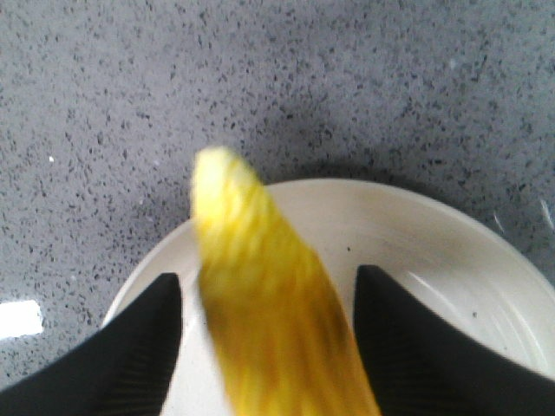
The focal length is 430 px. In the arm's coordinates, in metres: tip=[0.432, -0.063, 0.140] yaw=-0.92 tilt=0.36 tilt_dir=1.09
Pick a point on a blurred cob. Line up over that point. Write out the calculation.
Blurred cob: pixel (270, 303)
Going straight down, the gripper lands at: (268, 294)
Offset right in the picture: about 0.002 m
Offset up in the picture: about 0.003 m
Picture right, in the arm's axes = (cos(yaw), sin(yaw)) = (cos(-0.92), sin(-0.92)) = (0.606, -0.796)
Picture up, in the arm's axes = (-sin(yaw), cos(yaw)) = (0.796, 0.606)
Move = offset right * picture right + offset up * picture up = 0.002 * (0.606, -0.796) + 0.003 * (0.796, 0.606) = (0.004, 0.000) m
Target = tip + move = (0.432, -0.063) + (0.004, 0.000) = (0.436, -0.063) m
Length of the move = sqrt(0.004^2 + 0.000^2) = 0.004 m
Lined up to begin with (within 0.02 m)? 0.004 < 0.02, so yes
